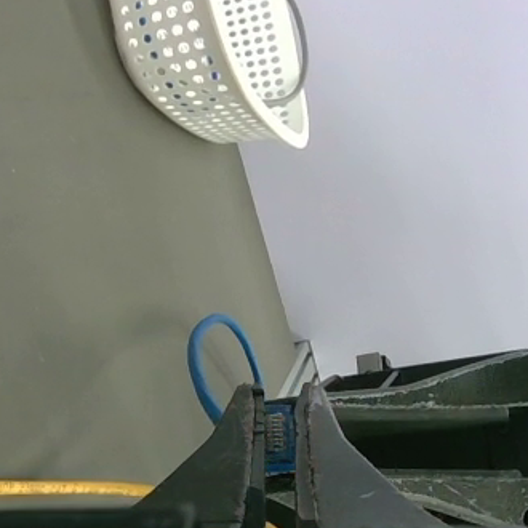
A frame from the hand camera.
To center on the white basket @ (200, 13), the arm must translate left.
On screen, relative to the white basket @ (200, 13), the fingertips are lower.
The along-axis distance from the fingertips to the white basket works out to 0.330 meters.
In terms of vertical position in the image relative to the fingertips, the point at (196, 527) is further down.
